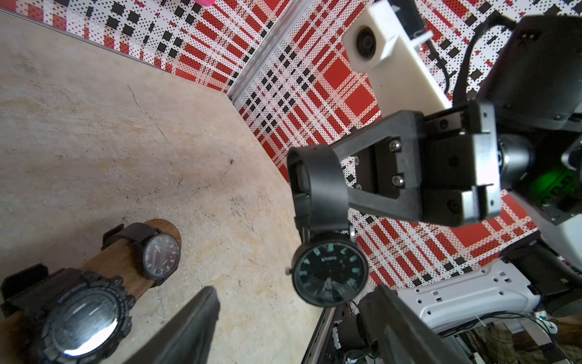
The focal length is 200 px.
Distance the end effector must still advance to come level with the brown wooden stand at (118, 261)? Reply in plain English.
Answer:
Approximately 6.3 cm.
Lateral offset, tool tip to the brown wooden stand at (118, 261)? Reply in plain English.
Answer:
It's 14.9 cm to the left.
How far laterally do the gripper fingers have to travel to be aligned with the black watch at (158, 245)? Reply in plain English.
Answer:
Estimate: 13.1 cm to the left.
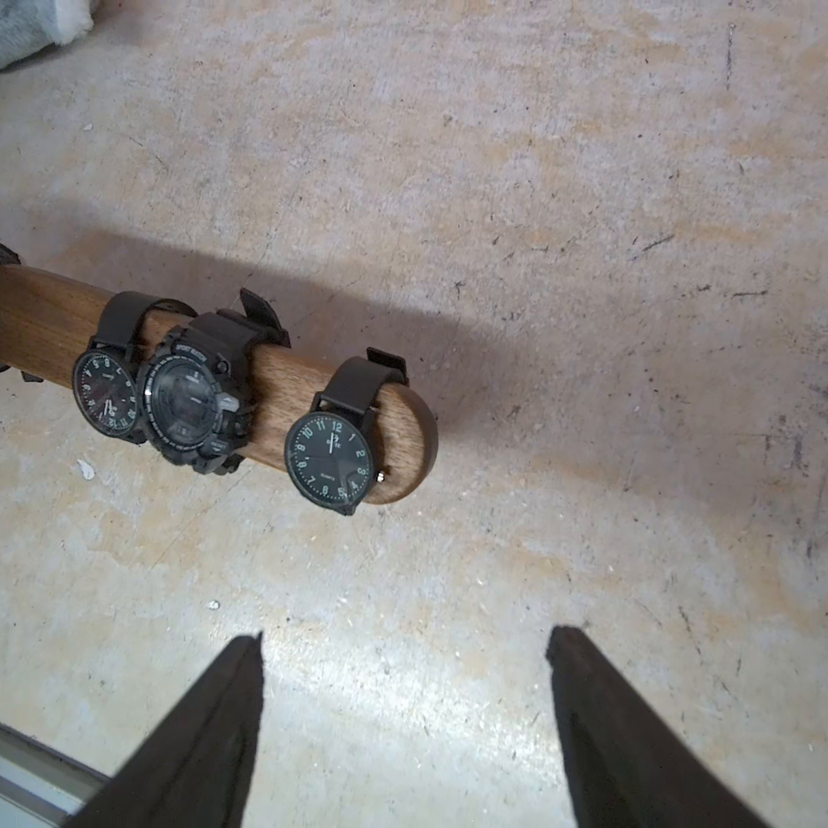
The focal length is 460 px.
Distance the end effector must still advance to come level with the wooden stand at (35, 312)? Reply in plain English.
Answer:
Approximately 15.9 cm.
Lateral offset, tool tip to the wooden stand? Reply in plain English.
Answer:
It's 18.2 cm to the left.
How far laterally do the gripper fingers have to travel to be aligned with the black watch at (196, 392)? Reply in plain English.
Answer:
Estimate: 8.7 cm to the left.
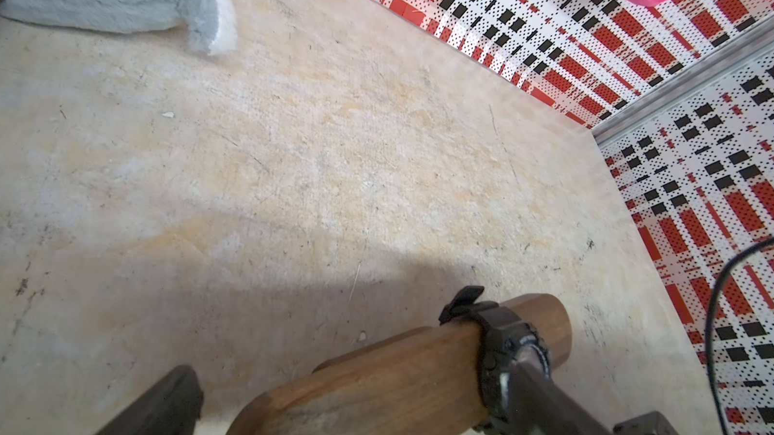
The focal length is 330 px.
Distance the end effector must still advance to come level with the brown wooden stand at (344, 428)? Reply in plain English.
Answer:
Approximately 1.9 cm.
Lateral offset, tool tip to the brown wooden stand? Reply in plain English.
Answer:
It's 0.3 cm to the left.
